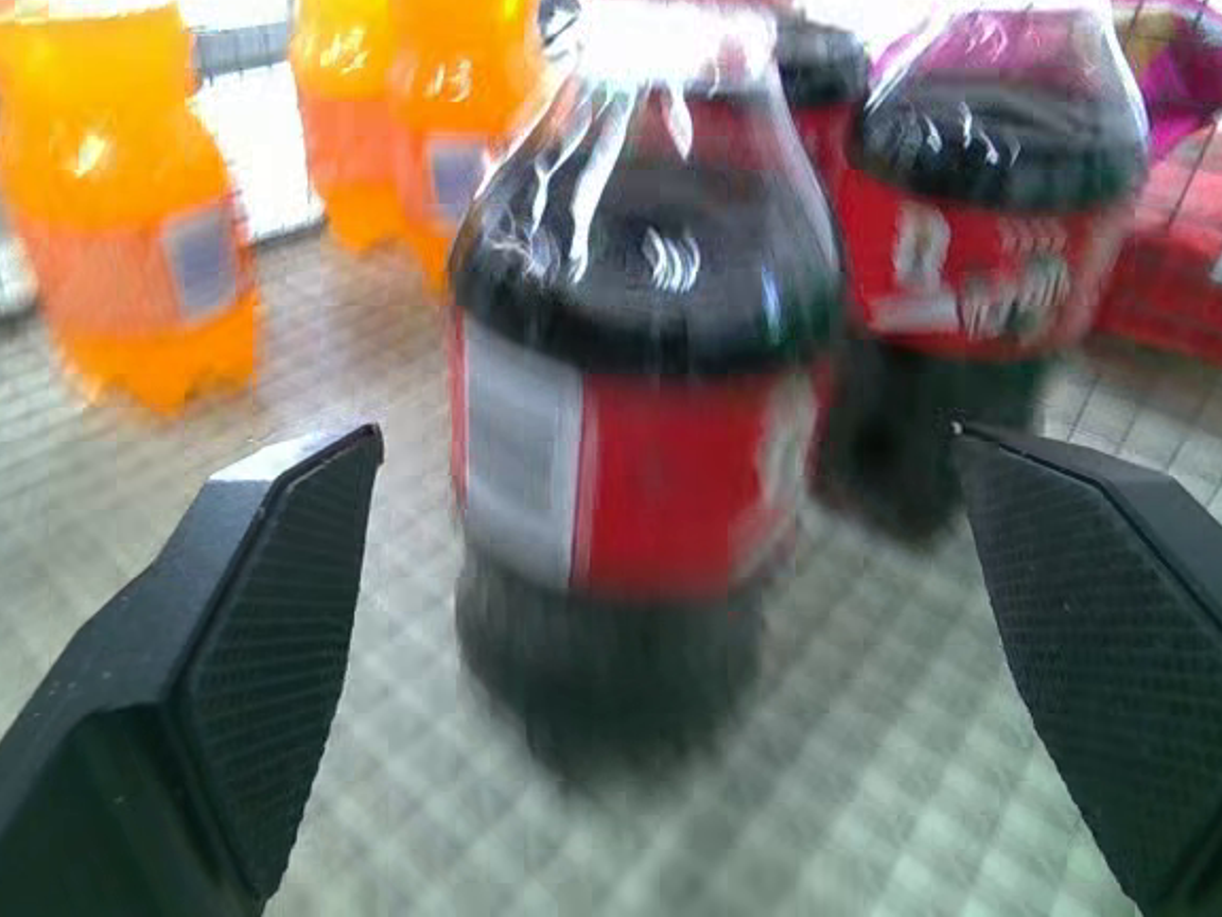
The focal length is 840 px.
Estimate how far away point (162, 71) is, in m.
0.222
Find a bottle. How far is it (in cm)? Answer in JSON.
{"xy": [1000, 141], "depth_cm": 17.1}
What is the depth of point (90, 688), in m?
0.057
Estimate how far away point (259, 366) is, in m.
0.284
